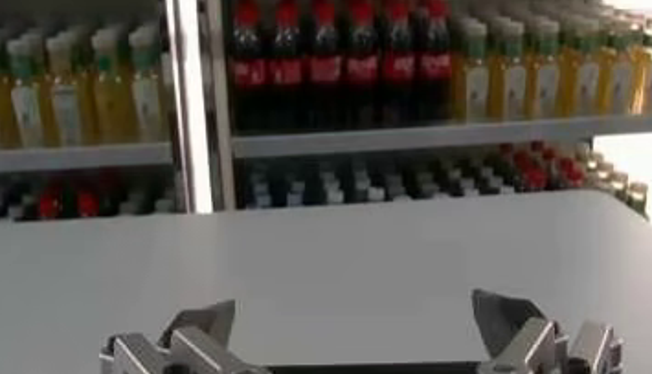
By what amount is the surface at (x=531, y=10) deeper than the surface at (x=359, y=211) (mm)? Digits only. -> 673
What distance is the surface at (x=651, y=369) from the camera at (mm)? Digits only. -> 373
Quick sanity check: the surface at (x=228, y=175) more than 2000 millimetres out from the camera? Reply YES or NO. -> NO
